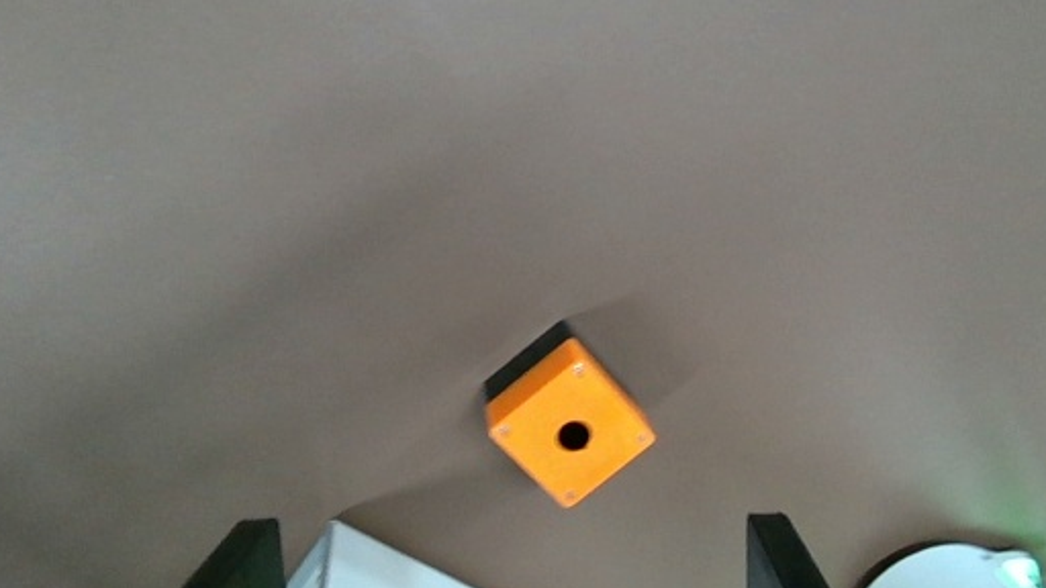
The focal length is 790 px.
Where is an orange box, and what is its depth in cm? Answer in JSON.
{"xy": [558, 413], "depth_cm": 47.3}
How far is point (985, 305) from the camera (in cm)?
57.1
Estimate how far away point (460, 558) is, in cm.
56.5
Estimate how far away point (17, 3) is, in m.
0.417
